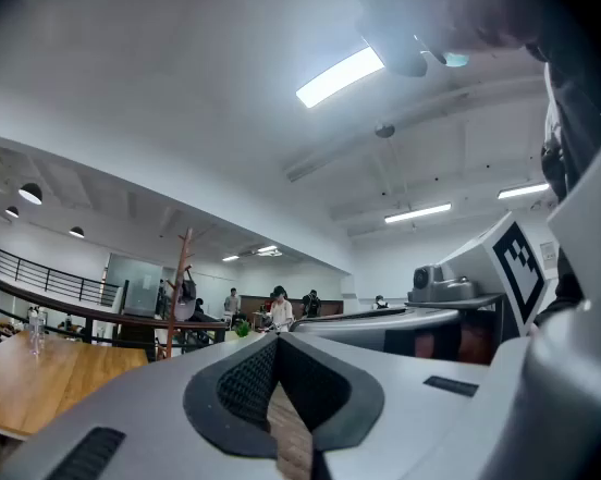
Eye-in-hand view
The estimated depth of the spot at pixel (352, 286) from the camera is 3.95 meters.
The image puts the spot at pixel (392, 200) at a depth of 3.11 meters.
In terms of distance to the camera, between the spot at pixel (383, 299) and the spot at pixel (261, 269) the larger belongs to the spot at pixel (261, 269).
